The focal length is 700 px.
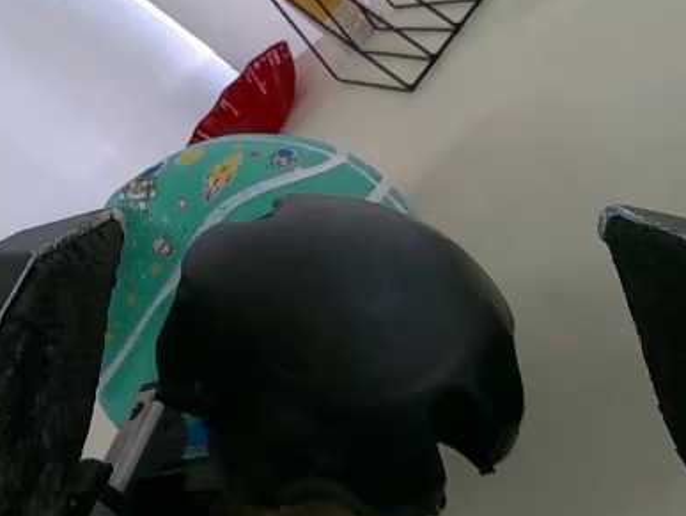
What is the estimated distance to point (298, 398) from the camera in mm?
80

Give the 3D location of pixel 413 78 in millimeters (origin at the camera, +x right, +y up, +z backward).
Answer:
(57, 144, -550)

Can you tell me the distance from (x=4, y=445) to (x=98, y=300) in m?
0.025

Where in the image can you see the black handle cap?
(339,360)

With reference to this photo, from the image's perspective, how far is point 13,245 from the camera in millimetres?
73

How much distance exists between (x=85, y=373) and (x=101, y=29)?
1146 millimetres

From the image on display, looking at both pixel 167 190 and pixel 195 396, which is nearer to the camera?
pixel 195 396

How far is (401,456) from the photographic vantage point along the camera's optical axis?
8.0 centimetres

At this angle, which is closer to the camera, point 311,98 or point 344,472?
point 344,472

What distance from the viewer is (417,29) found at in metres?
0.595

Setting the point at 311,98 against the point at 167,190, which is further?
the point at 311,98

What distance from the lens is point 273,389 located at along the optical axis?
0.082m

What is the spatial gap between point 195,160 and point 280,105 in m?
0.506

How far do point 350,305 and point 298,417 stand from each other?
0.014 meters

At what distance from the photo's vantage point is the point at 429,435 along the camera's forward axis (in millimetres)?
81

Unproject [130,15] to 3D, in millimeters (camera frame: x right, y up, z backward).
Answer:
(-338, 386, -1053)

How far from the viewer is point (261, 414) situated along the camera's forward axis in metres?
0.083

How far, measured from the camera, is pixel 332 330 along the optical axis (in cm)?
8.3
